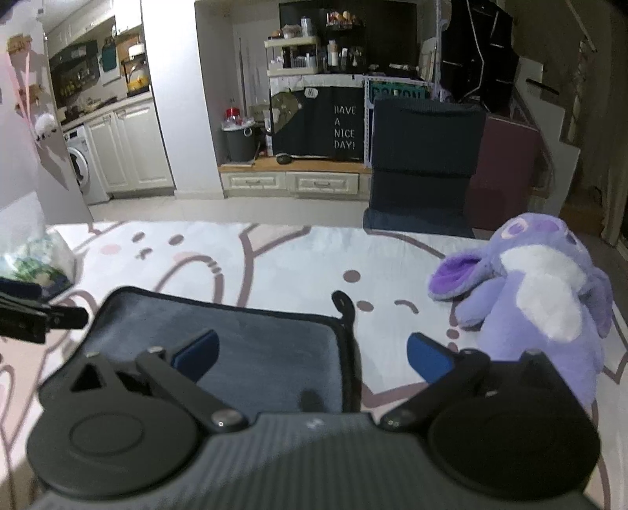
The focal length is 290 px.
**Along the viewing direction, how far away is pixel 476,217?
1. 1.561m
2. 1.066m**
1

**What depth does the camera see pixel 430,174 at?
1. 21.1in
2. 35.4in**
2

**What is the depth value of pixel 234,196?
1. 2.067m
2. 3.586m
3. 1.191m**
1

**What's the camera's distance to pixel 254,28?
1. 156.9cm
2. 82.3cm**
1

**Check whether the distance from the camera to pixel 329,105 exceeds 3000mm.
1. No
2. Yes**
1

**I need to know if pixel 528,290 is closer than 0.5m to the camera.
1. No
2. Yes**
2

